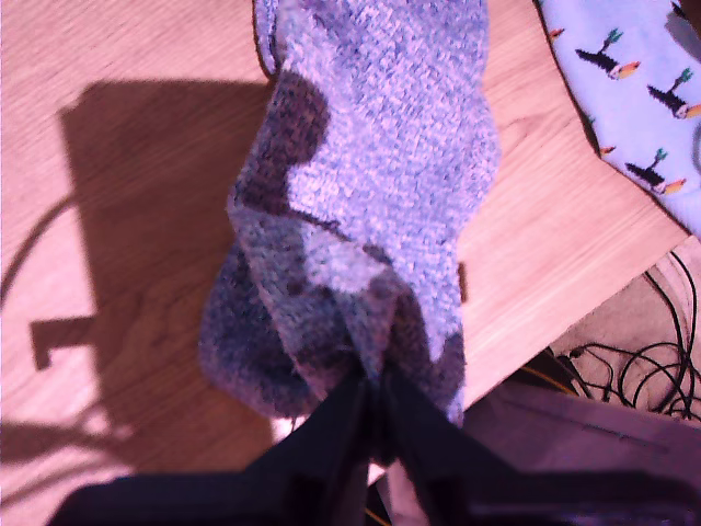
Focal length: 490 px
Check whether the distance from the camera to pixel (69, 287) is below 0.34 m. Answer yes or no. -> yes
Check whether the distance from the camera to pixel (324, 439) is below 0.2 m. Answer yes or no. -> yes
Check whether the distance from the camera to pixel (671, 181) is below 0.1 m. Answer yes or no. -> no
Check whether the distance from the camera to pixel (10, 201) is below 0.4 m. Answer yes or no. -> yes
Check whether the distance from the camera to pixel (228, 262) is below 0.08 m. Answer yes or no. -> no
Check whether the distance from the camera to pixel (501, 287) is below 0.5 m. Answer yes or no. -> yes
